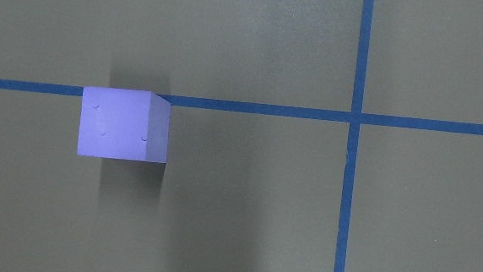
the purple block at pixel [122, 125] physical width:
0.081m
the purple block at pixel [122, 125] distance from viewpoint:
0.336m
